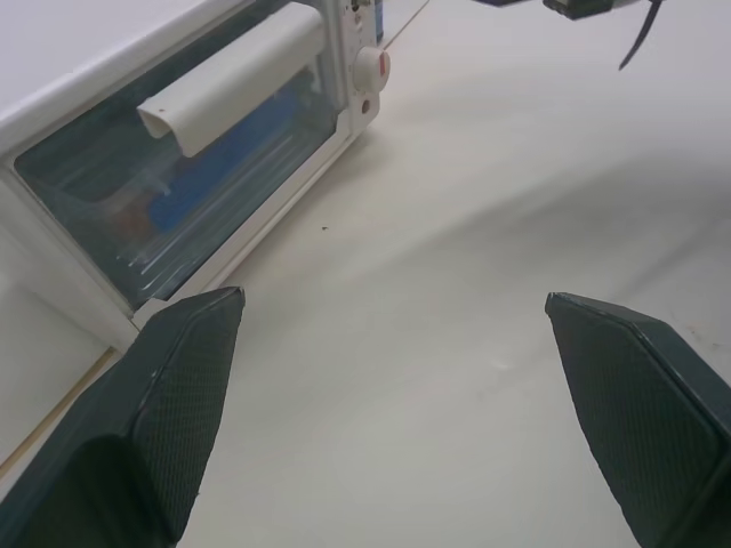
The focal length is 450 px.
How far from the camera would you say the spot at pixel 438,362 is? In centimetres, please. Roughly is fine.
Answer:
From the viewpoint of this photo, the spot at pixel 438,362 is 30 cm away.
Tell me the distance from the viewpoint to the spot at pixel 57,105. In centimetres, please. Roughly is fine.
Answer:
Looking through the camera, the spot at pixel 57,105 is about 18 cm away.
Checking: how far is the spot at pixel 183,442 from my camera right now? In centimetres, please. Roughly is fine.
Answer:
Along the camera's viewing axis, the spot at pixel 183,442 is 7 cm out.
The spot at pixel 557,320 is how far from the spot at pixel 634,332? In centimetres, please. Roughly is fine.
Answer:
distance from the spot at pixel 634,332 to the spot at pixel 557,320 is roughly 3 cm
